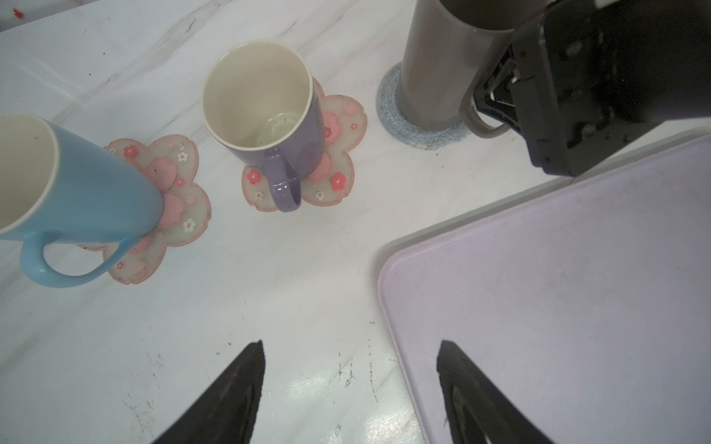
you're the gripper. is the grey ringed disc coaster @ (393, 115) less than 0.4 metres from your fingertips?
A: No B: Yes
B: Yes
